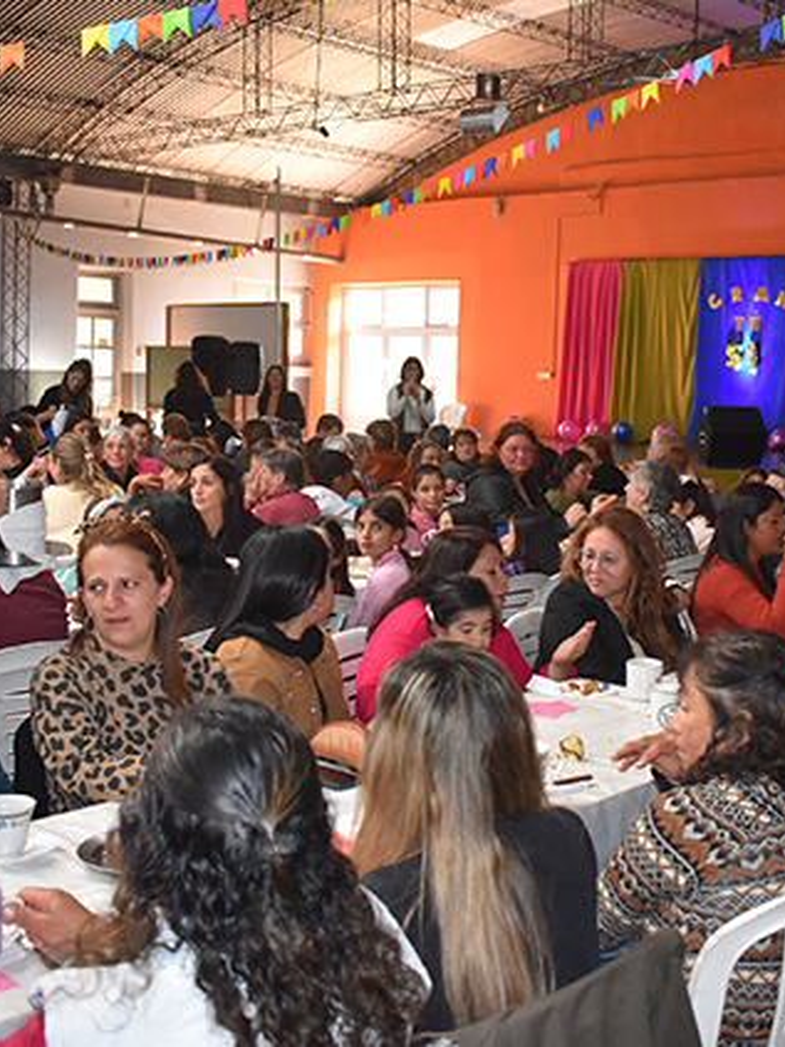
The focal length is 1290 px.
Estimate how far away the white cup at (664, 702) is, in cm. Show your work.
Opposite edges: (665, 681), (662, 730)
Real span: about 13.2 cm
Span in the image = sqrt((665 - 662)^2 + (730 - 681)^2) = 49 px
Distance from the camera = focal length * real span / span in the image = 1290 * 13.2 / 49 = 347.5 cm
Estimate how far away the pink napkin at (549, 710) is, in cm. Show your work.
Opposite edges: (529, 709), (576, 709)
Real span: about 12.5 cm
Span in the image = 576 - 529 = 47 px
Distance from the camera = focal length * real span / span in the image = 1290 * 12.5 / 47 = 343.1 cm
